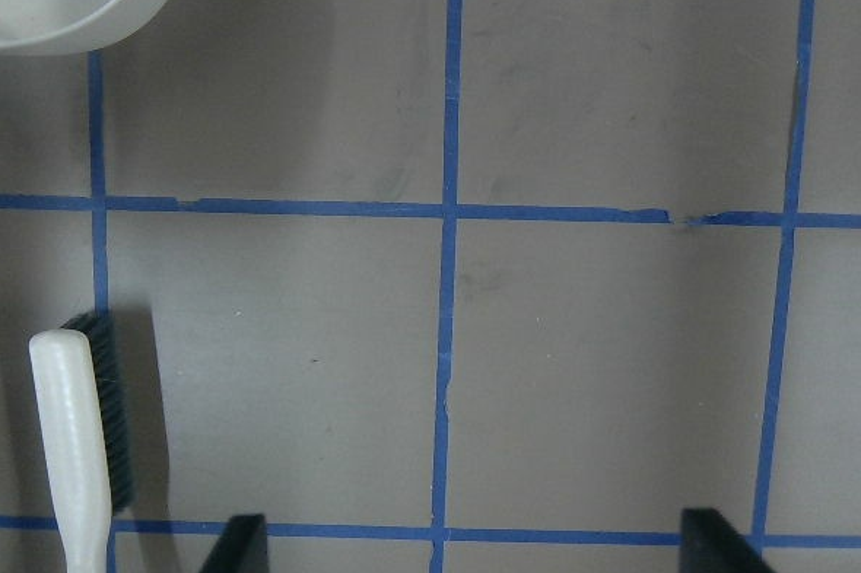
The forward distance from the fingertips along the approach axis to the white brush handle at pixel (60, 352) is 27 cm.
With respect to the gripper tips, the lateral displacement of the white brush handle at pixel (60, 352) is 24 cm to the left.
